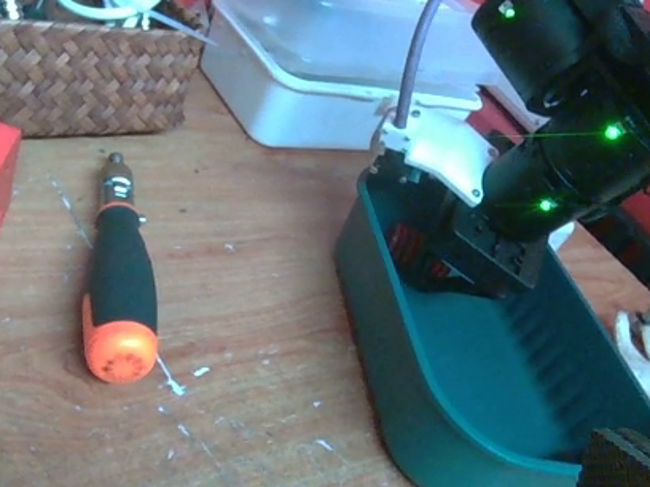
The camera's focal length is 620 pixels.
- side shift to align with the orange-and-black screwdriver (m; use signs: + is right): -0.079
